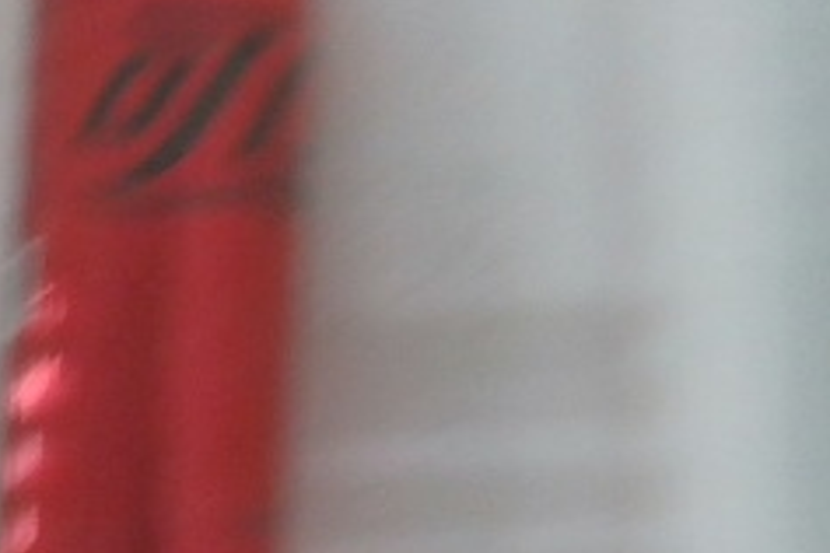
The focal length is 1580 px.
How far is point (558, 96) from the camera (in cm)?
31.8
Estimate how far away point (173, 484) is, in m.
0.273
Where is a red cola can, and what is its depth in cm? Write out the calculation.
Position in the image: (159, 264)
Opposite edges: (25, 271), (294, 291)
Size in pixels = √((294 − 25)² + (291 − 271)²) = 270 px
Actual size ≈ 4.8 cm
Distance = focal length × actual size ÷ size in pixels = 1580 × 4.8 ÷ 270 = 28.1 cm
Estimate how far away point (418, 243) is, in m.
0.314
